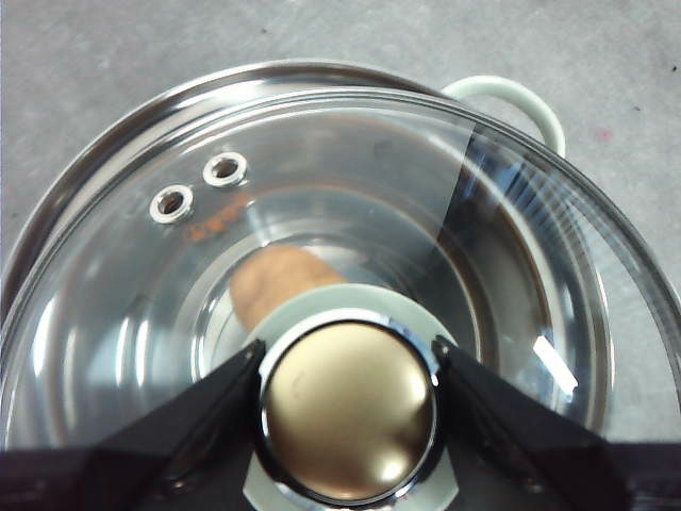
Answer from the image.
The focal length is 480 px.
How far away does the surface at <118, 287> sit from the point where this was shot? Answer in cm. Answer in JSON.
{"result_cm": 18.1}
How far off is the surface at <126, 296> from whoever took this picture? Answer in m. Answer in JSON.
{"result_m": 0.183}
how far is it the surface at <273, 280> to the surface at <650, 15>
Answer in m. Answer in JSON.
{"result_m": 0.421}
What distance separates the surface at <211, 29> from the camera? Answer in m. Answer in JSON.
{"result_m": 0.383}
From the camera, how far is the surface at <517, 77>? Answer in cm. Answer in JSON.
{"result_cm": 38.0}
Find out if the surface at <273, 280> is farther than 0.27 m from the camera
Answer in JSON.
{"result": false}
